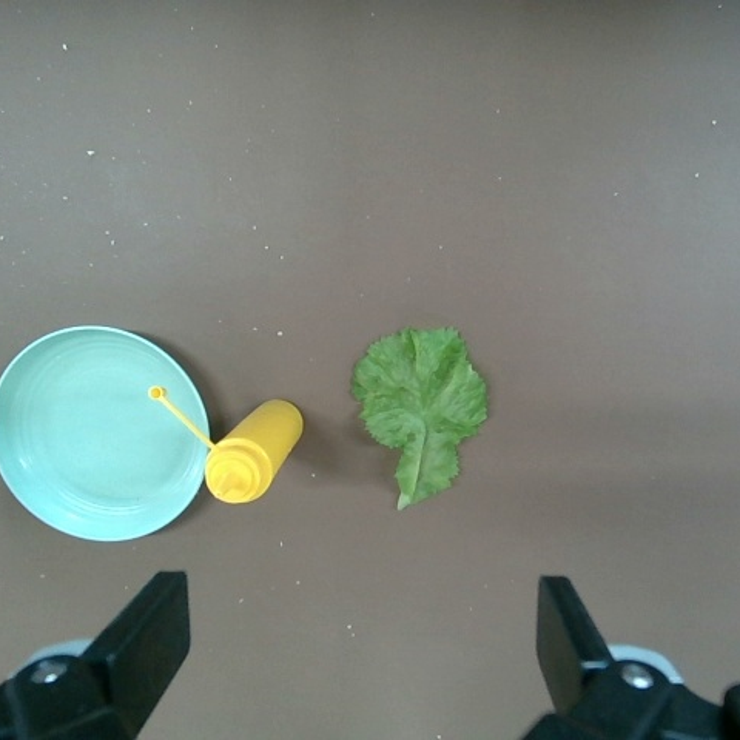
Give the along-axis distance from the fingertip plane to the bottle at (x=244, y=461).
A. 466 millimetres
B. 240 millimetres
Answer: B
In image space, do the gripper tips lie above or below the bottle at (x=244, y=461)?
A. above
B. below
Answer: B
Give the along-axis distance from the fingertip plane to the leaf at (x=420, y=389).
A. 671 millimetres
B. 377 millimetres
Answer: B
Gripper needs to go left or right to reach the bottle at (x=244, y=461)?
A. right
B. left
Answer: B
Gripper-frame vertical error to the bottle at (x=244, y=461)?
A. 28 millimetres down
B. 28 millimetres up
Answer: A
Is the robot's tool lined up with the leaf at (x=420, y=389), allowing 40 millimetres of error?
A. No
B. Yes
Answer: B
